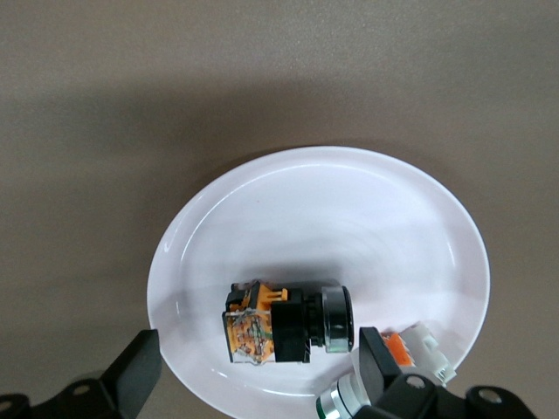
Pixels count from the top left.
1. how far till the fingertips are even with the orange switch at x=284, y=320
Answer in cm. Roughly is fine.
1
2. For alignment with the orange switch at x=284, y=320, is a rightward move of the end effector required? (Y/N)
Y
